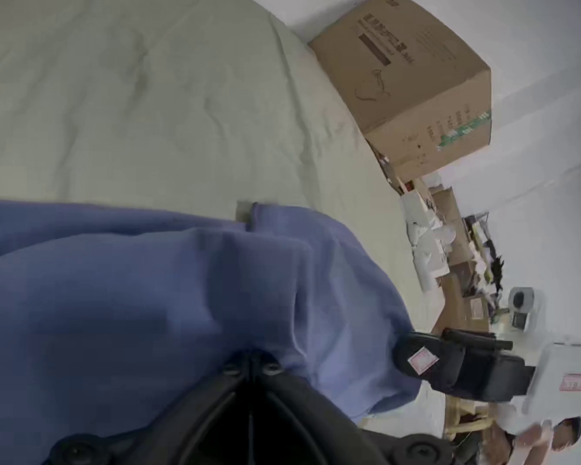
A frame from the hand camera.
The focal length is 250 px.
pixel (421, 350) depth estimate:
17.2cm
depth offset pixel (221, 165) relative to pixel (40, 295):
11.6cm
pixel (329, 142) camera distance:
39.5cm
pixel (214, 277) z distance from camera:
10.9cm
